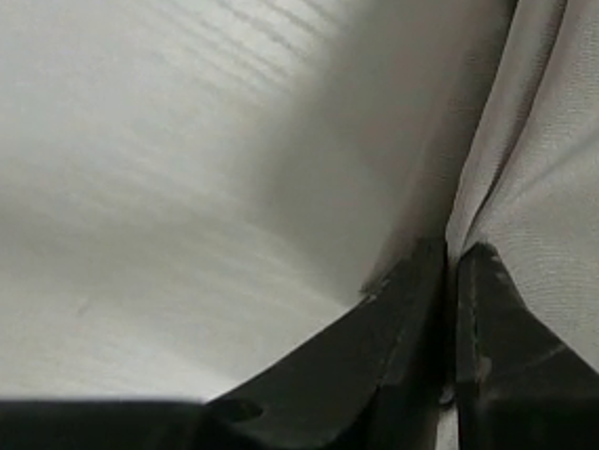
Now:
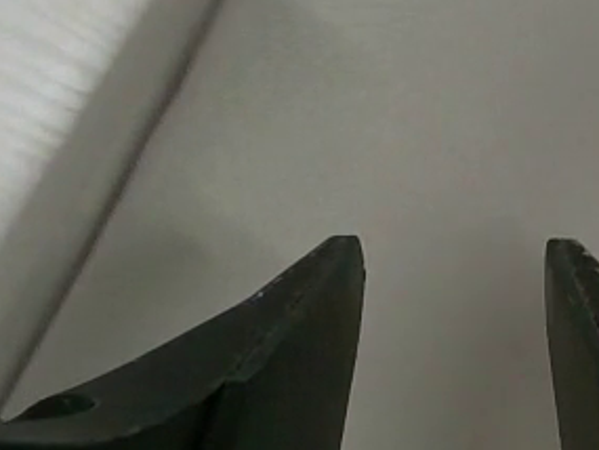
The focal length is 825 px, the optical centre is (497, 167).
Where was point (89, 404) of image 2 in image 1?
on the gripper
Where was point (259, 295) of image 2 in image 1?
on the gripper
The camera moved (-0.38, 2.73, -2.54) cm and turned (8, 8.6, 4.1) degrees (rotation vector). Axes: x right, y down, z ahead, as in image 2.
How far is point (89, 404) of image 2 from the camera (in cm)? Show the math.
Same point in image 1: it moves with the camera, so can't triangulate
Depth by eye ≈ 7.6 cm
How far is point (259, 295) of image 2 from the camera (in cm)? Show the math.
Same point in image 1: it moves with the camera, so can't triangulate
Depth by eye ≈ 11.3 cm
